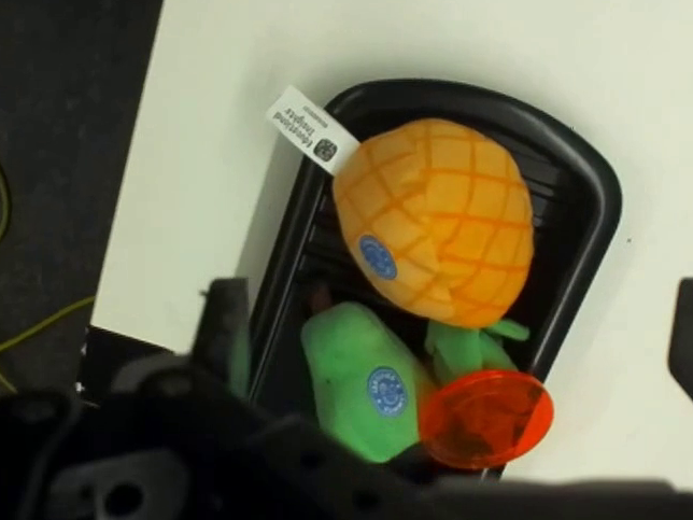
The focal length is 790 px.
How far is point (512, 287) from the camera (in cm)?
34.1
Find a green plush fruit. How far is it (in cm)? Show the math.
Location: (362, 379)
Endpoints: (313, 393), (421, 370)
Apparent size = sqrt((421 - 313)^2 + (393 - 370)^2) = 110 px
Real size: about 5.5 cm
Distance = focal length * real size / apparent size = 790 * 5.5 / 110 = 39.5 cm
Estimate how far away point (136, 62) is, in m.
1.206
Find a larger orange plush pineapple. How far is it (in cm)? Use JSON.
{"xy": [441, 223], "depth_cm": 31.6}
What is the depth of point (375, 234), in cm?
33.4
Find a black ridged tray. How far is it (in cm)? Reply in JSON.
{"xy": [595, 191], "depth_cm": 37.2}
